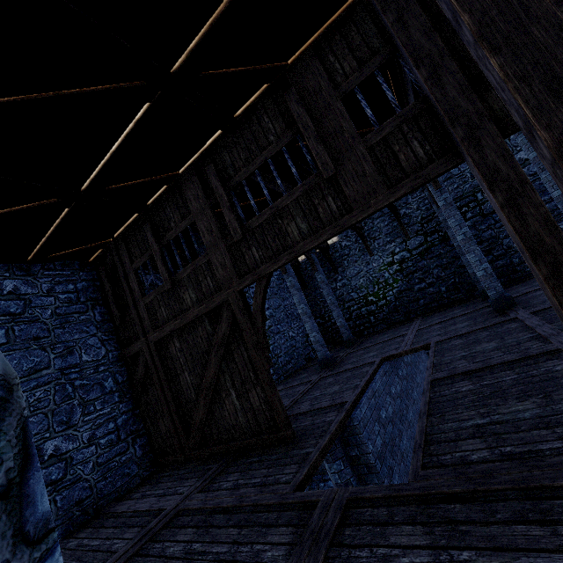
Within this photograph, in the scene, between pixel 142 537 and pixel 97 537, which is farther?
pixel 97 537

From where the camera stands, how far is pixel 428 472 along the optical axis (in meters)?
2.91

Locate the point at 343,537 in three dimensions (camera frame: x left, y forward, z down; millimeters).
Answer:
(-573, 2602, 2362)

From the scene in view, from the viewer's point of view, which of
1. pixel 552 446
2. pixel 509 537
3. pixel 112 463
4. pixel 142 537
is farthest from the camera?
pixel 112 463

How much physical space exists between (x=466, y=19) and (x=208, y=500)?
6107 mm

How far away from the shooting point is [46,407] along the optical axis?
237 inches

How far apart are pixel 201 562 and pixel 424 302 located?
45.9ft

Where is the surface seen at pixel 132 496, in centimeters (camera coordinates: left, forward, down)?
(319, 602, 460)

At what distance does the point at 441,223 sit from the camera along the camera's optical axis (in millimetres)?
13969

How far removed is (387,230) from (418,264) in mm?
2385

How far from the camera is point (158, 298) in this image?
22.0ft

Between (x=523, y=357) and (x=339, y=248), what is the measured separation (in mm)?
12439

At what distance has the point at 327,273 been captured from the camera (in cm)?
1706

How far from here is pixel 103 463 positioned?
6379 mm

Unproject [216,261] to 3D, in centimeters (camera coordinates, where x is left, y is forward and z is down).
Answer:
(131, 570, -40)

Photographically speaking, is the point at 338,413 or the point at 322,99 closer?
the point at 322,99

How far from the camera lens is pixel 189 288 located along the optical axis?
20.3ft

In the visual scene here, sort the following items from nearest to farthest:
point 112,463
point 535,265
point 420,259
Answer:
point 535,265 → point 112,463 → point 420,259

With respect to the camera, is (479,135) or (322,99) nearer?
(479,135)

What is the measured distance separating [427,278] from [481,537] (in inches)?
541

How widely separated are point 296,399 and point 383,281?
31.5 feet

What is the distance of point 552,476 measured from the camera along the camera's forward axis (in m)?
2.27

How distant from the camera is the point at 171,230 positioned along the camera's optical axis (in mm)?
6387
